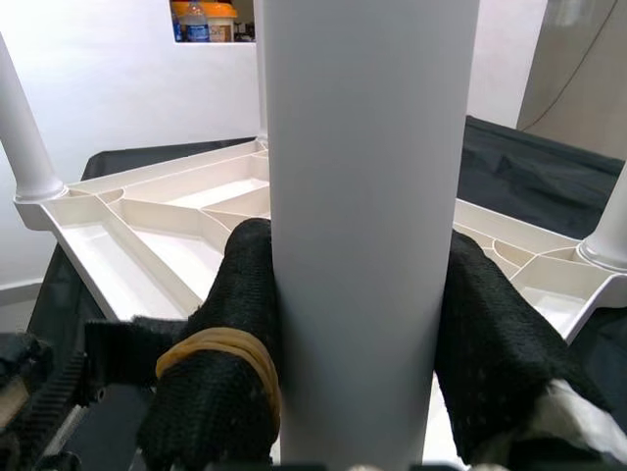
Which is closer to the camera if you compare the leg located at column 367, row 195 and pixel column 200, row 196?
leg located at column 367, row 195
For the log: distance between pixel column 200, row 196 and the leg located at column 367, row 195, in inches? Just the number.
18.5
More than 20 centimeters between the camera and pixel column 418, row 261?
Nope.
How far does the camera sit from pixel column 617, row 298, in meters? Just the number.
0.324
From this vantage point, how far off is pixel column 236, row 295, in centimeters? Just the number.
6.7
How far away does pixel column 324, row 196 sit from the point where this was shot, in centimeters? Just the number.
6.2
